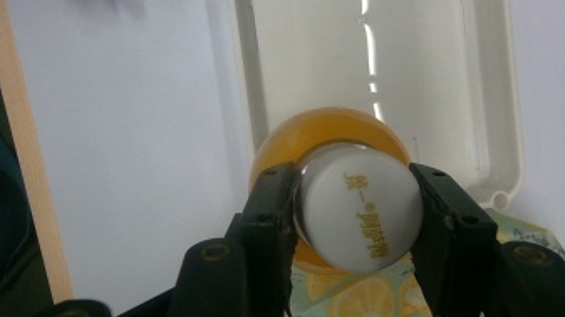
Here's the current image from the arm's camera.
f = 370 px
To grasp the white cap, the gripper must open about 3.1 cm.
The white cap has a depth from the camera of 8.9 cm.
